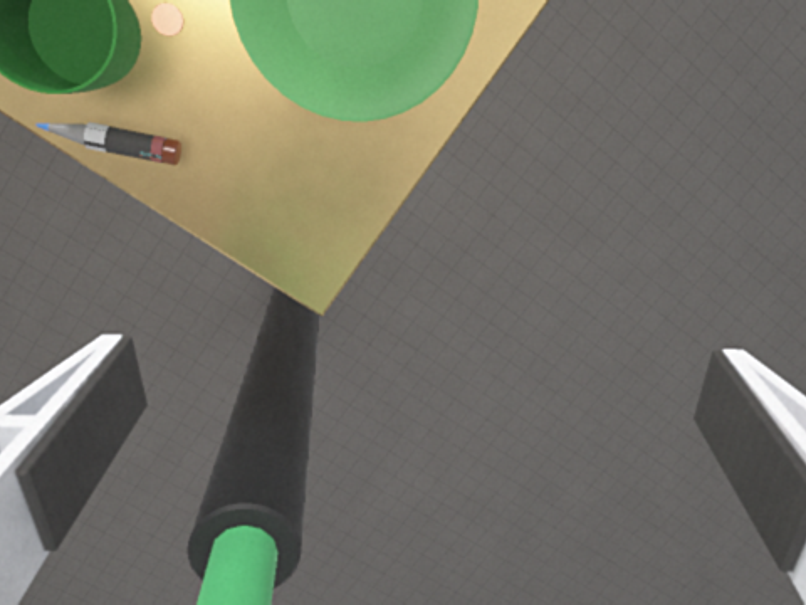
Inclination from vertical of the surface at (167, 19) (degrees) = 90 deg
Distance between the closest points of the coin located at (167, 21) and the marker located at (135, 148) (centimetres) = 6.3 cm
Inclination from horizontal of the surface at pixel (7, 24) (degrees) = 85 deg
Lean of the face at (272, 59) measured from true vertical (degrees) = 63 deg
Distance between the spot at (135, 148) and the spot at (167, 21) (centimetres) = 8.4 cm
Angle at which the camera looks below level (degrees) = 72 deg
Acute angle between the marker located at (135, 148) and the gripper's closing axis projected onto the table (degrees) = 11 deg
